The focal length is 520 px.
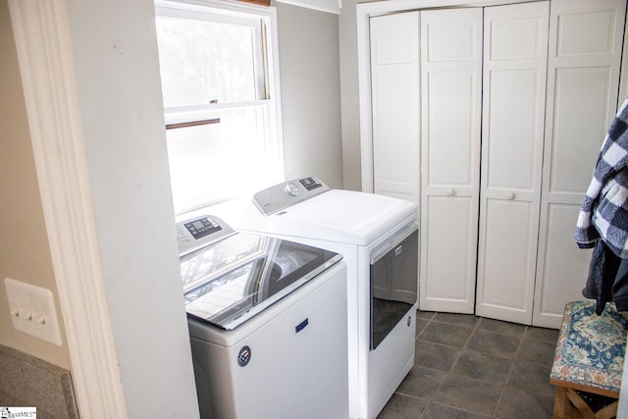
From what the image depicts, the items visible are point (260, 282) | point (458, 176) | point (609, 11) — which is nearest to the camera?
point (260, 282)

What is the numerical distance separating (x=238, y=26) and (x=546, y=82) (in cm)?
175

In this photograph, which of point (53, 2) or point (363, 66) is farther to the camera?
point (363, 66)

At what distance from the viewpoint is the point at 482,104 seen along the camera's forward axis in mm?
3174

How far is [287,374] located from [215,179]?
49.4 inches

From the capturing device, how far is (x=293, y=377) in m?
1.76

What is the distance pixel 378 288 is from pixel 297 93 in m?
1.29

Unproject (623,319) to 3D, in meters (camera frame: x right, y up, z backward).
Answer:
(1.43, -0.51, -2.42)

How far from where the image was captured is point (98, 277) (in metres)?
0.96

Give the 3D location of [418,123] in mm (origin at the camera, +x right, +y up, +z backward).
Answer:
(658, 544, -3299)

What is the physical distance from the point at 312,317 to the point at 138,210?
3.17ft

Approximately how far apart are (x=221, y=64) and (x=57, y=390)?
1.86 meters

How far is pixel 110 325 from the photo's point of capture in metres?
0.99

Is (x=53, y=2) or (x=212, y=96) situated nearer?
(x=53, y=2)

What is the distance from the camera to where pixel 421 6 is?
3148 mm

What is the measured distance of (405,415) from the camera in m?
2.59

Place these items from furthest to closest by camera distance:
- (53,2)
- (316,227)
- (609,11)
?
(609,11) > (316,227) > (53,2)

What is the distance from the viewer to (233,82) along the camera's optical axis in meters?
2.67

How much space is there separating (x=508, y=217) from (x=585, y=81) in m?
0.89

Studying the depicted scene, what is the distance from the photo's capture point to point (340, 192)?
293 centimetres

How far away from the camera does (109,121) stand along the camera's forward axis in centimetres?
94

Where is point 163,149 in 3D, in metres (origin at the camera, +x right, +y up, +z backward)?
(-0.31, 0.12, -1.06)

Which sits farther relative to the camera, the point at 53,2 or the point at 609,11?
the point at 609,11
